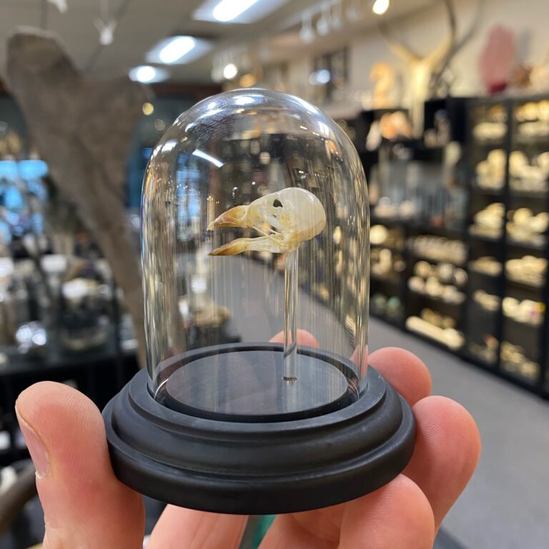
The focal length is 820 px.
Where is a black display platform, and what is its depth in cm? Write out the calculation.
Position in the image: (259, 451)
Opposite edges: (111, 453), (412, 449)
Apparent span = sqrt((412 - 111)^2 + (453 - 449)^2) = 301 px
Actual span ≈ 6.5 cm
Distance = focal length * actual span / apparent span = 820 * 6.5 / 301 = 17.7 cm
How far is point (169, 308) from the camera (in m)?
0.243
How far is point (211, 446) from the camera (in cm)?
17.8
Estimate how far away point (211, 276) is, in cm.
25.8
